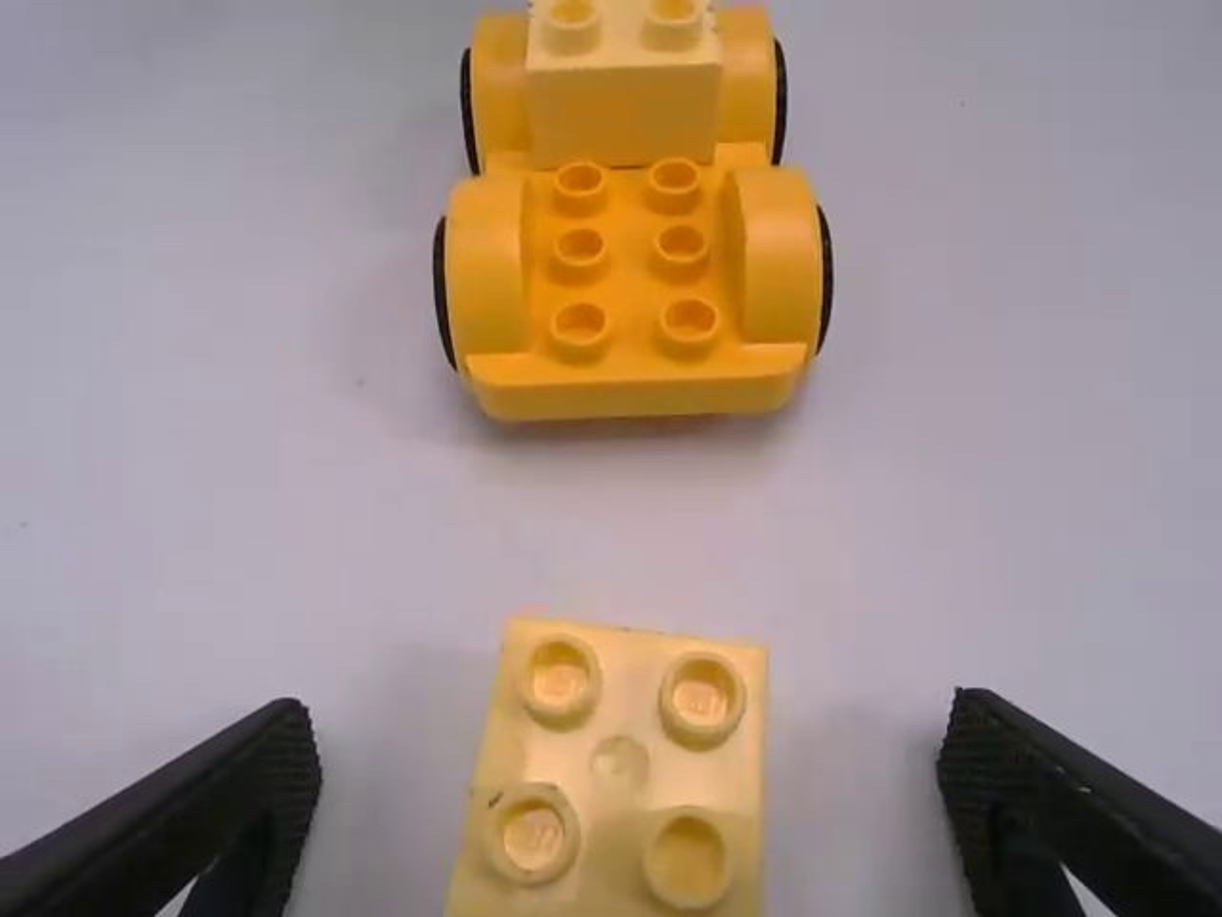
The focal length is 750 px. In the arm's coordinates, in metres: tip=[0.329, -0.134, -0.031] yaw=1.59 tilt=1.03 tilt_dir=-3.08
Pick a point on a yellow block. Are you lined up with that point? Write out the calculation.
Yellow block: at (617, 793)
Spot straight below the gripper: (631, 736)
Offset right in the picture ≈ 0.000 m
Offset up in the picture ≈ -0.008 m
Picture right, in the arm's axes = (cos(yaw), sin(yaw)) = (cos(1.59), sin(1.59)) = (-0.019, 1.000)
Picture up, in the arm's axes = (-sin(yaw), cos(yaw)) = (-1.000, -0.019)
Move = offset right × picture right + offset up × picture up = 0.000 × (-0.019, 1.000) + (-0.008) × (-1.000, -0.019) = (0.008, 0.000) m
Goal = tip + move = (0.329, -0.134) + (0.008, 0.000) = (0.337, -0.134) m
Length of the move = √(0.008² + 0.000²) = 0.008 m
Lined up (within 0.02 m)? 0.008 < 0.02, so yes
